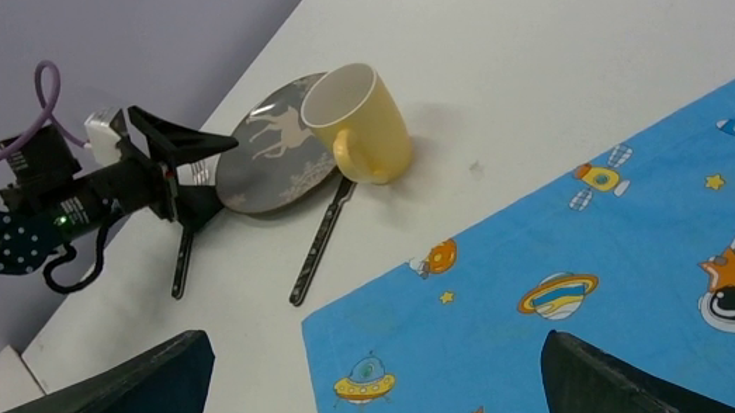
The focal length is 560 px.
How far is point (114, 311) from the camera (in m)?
0.68
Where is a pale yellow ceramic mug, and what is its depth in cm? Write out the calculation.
Pixel: (380, 149)
Opposite edges: (325, 75), (394, 179)
Apparent size = sqrt((394 - 325)**2 + (179 - 75)**2) = 125 px
Physical size ~ 11.9 cm
Depth = focal length * physical size / apparent size = 560 * 11.9 / 125 = 53.3 cm
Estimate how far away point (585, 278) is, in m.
0.40
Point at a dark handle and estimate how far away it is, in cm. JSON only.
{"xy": [186, 245], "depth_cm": 66.4}
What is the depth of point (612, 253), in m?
0.40
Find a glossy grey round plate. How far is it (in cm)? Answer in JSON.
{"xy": [280, 160], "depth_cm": 66.3}
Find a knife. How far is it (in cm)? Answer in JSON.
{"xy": [301, 287], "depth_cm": 53.6}
